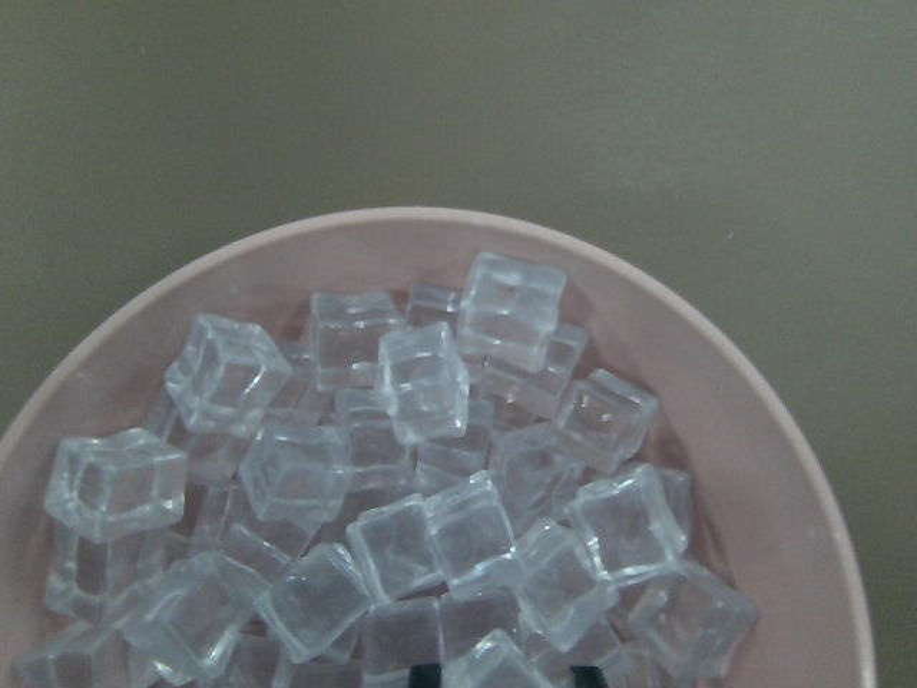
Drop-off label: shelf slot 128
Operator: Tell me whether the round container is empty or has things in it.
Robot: It has many clear cubes in it.
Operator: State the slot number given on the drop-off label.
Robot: The drop-off label gives shelf slot 128.
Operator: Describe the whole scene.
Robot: A round, pale pink bowl holds a pile of clear cubes that look like ice. It sits on a plain grey-brown surface, and two dark tips, likely the gripper's, show at the bottom edge.
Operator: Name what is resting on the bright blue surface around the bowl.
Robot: The surface is actually a dull grey-brown; a bowl rests on it.
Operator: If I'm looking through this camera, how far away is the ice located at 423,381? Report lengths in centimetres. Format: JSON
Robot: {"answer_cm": 17.7}
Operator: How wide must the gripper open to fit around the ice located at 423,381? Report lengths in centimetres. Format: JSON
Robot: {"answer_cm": 2.4}
